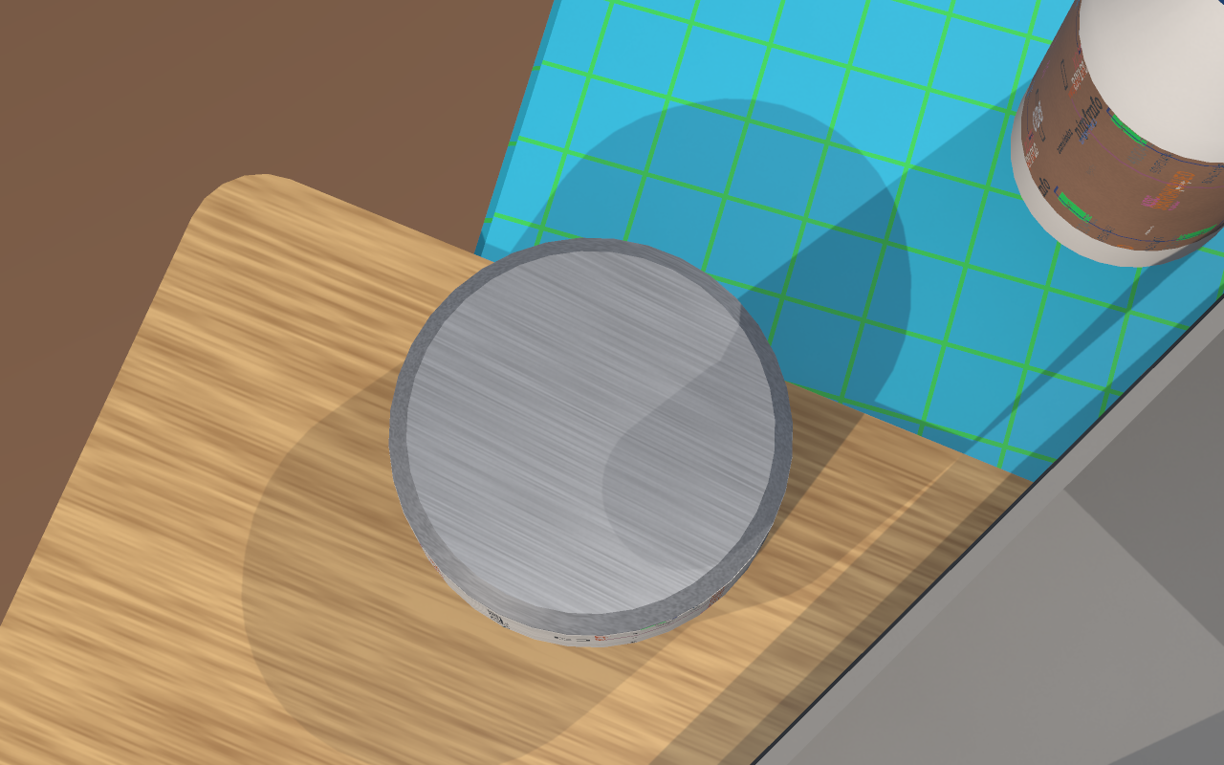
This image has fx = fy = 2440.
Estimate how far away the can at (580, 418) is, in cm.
51.6
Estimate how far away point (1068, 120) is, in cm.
50.2
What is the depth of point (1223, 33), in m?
0.44
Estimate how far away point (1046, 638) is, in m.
0.53
